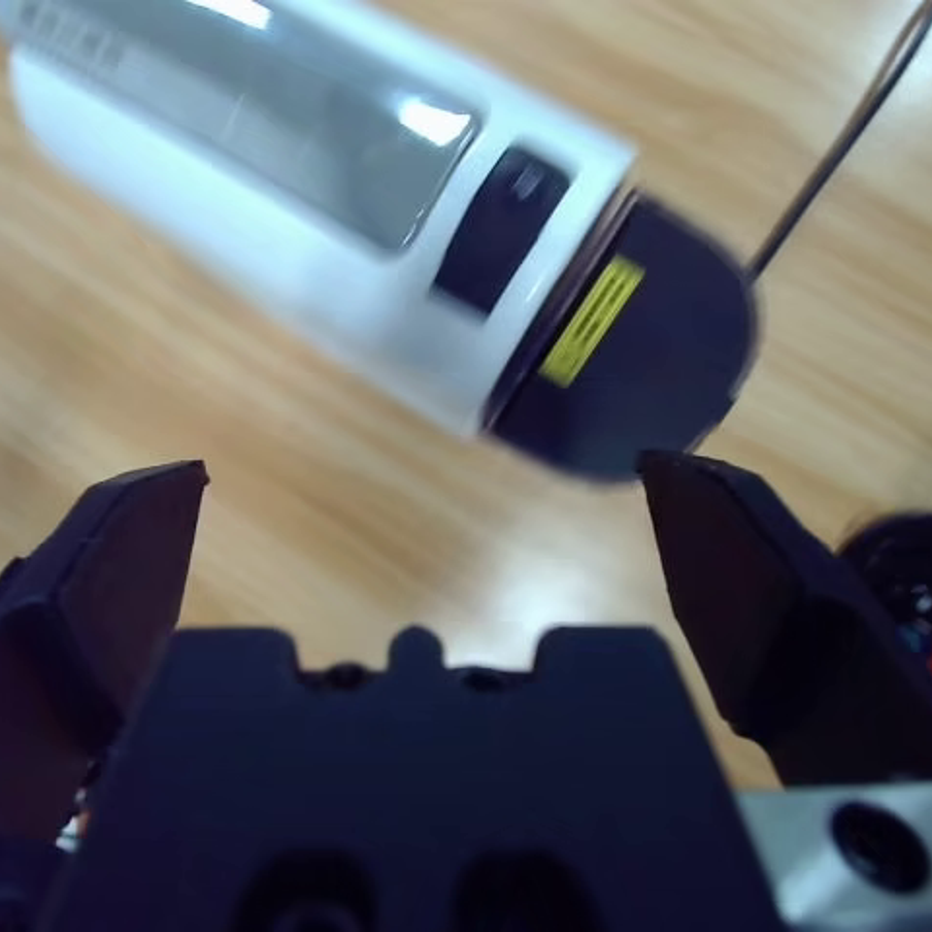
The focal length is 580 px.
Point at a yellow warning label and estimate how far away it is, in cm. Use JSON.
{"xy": [620, 280], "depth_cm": 21.0}
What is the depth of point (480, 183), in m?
0.16
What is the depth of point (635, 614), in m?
0.38
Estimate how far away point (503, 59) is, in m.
0.37
